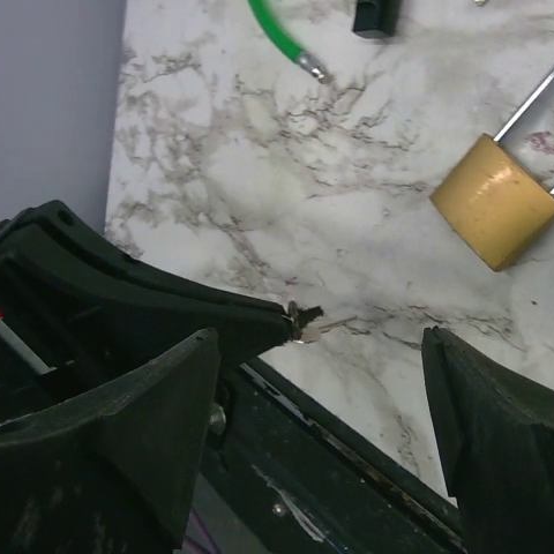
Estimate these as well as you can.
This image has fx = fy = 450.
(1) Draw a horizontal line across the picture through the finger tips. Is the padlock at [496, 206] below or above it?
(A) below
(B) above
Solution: (B)
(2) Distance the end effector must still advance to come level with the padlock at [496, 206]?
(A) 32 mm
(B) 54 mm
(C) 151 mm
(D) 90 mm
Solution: (D)
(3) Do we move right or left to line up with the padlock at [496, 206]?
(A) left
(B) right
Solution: (B)
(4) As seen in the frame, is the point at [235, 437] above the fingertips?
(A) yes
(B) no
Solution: (B)
